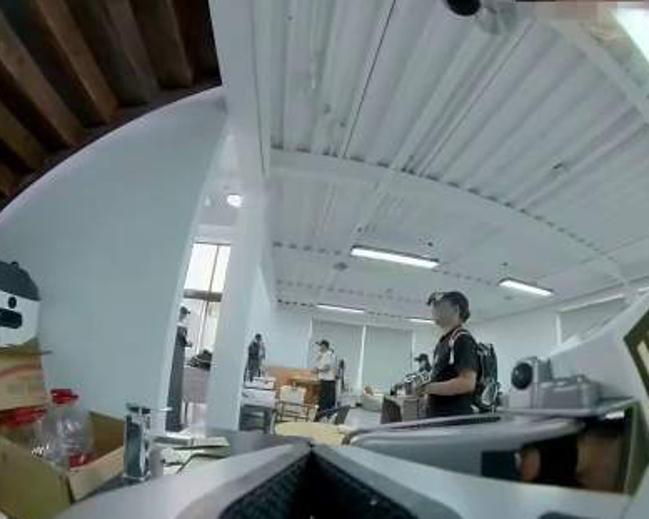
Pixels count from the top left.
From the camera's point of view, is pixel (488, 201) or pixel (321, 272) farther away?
Pixel (321, 272).
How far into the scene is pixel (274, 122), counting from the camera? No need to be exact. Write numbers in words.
One hundred ninety-six centimetres.
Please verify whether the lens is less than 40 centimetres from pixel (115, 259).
No.
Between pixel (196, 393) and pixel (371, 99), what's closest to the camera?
Pixel (371, 99).
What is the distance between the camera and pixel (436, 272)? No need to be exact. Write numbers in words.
Four hundred six centimetres.
